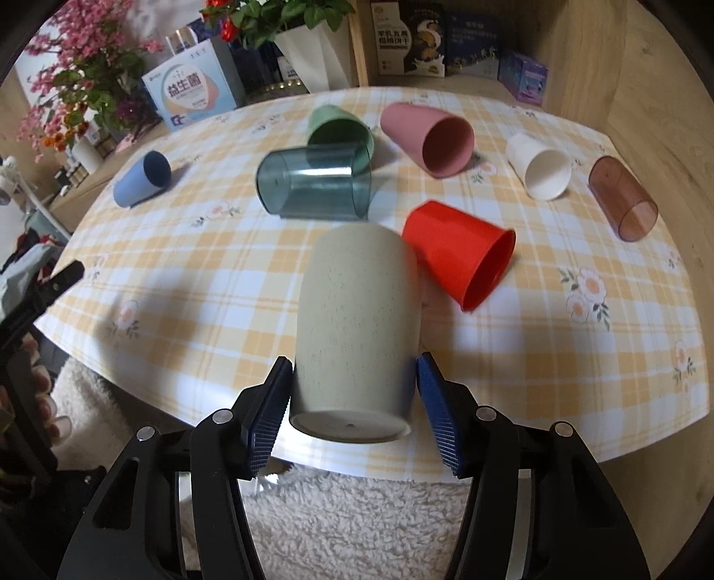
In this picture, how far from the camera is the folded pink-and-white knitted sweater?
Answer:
No folded pink-and-white knitted sweater in this image
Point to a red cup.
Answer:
(460, 249)
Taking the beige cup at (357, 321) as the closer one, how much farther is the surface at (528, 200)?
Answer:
13 cm
